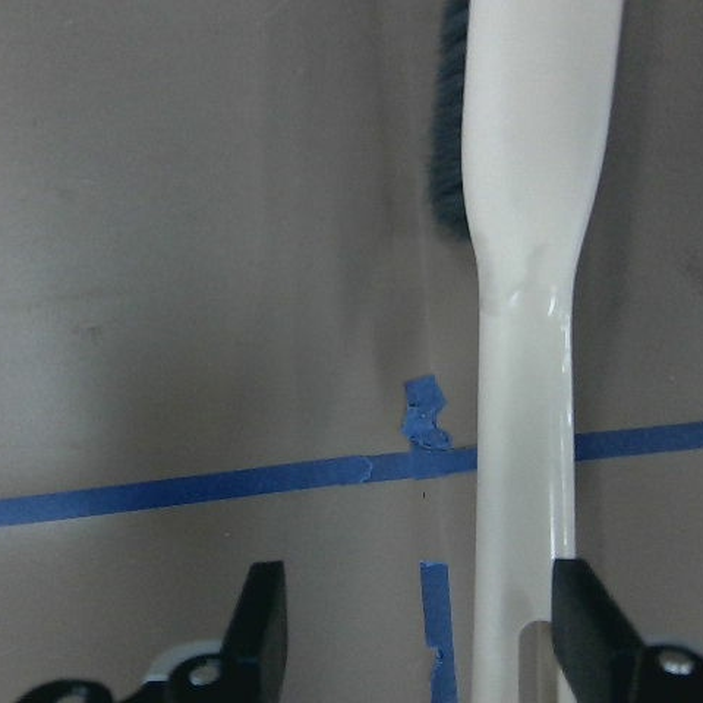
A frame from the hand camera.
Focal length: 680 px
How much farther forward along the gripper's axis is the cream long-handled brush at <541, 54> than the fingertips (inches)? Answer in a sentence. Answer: In the gripper's forward direction, the gap from the tips to the cream long-handled brush at <541, 54> measures 1.0 in.
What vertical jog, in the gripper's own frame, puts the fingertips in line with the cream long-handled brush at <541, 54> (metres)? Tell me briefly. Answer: Move 0.131 m up.
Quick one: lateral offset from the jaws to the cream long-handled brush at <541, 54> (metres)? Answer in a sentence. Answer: The lateral shift required before the jaws line up with the cream long-handled brush at <541, 54> is 0.032 m right.
